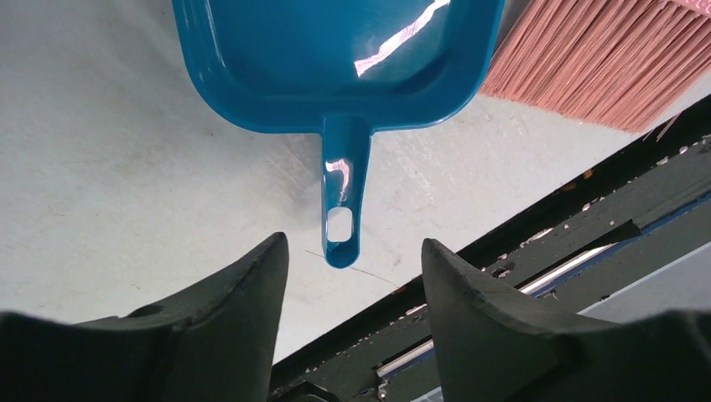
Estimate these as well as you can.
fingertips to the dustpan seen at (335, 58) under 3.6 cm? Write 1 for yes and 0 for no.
0
